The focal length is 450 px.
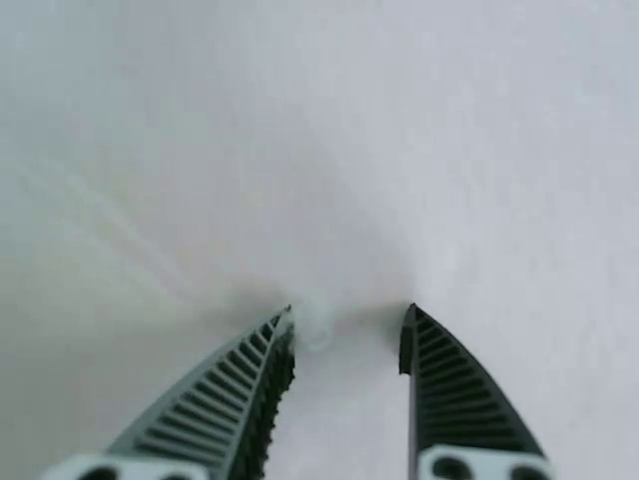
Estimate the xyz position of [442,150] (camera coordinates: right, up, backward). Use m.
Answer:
(0.042, 0.031, -0.153)

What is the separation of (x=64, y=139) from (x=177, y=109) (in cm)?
3.8

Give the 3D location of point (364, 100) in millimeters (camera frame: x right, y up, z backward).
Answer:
(15, 47, -150)

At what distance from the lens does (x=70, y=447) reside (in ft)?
0.529

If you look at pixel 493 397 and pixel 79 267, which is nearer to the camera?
pixel 493 397

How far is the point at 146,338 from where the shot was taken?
158 millimetres

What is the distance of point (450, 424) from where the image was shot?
89 millimetres

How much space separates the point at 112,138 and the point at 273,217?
59 mm

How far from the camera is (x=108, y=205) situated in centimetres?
15.2

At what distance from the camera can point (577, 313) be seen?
6.28 inches

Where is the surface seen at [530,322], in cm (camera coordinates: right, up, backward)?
(7.4, -2.8, -16.0)

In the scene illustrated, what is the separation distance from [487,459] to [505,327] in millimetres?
90

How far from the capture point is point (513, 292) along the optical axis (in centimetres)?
15.9

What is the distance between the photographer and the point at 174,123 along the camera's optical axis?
15.0 cm

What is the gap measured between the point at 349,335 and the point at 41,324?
0.349 feet

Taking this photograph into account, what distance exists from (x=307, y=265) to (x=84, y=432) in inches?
3.91

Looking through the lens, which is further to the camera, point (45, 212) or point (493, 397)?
point (45, 212)

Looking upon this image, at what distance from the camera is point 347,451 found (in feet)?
0.547

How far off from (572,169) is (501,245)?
3.5cm

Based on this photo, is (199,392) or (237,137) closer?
(199,392)

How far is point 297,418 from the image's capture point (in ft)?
0.540
